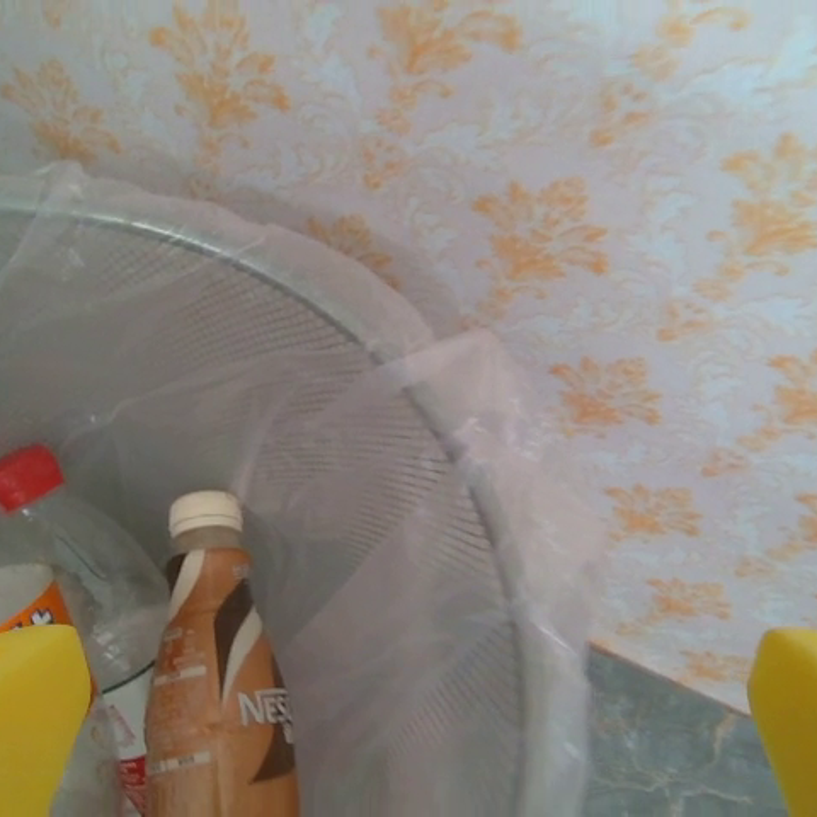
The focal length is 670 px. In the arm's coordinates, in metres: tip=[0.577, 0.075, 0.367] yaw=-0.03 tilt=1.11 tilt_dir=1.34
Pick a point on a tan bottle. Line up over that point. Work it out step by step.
Tan bottle: pixel (218, 722)
Where the gripper would land: (224, 794)
Gap right in the image ≈ -0.006 m
Gap up in the image ≈ 0.024 m
Image right, in the arm's axes = (cos(yaw), sin(yaw)) = (cos(-0.03), sin(-0.03)) = (1.000, -0.030)
Image up, in the arm's axes = (-sin(yaw), cos(yaw)) = (0.030, 1.000)
Move = gap right · image right + gap up · image up = -0.006 · (1.000, -0.030) + 0.024 · (0.030, 1.000) = (-0.005, 0.024) m
Goal = tip + move = (0.577, 0.075) + (-0.005, 0.024) = (0.572, 0.099) m
Length of the move = √((-0.005)² + 0.024²) = 0.025 m
Lined up before the move (within 0.02 m)? 0.025 ≥ 0.02, so no
